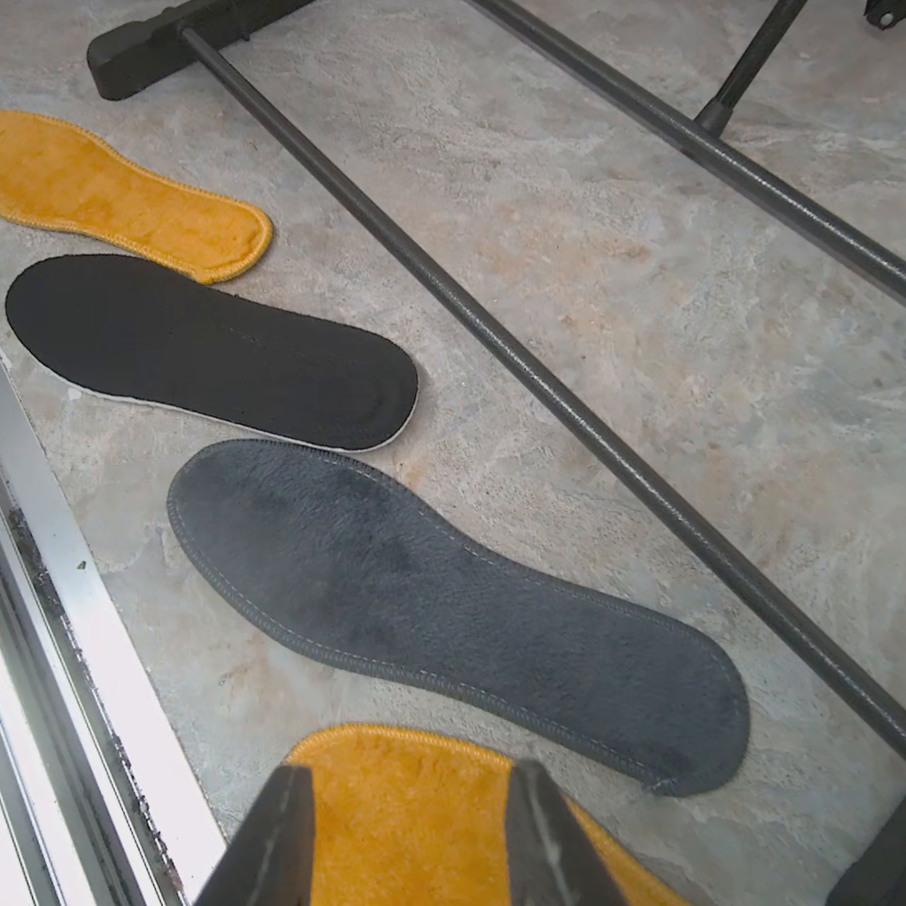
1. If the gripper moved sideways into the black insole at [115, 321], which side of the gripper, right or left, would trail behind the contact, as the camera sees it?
right
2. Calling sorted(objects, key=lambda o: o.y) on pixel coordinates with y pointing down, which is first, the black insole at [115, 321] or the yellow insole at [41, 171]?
the yellow insole
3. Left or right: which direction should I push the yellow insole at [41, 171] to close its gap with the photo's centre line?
right
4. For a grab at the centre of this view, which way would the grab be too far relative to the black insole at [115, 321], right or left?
right
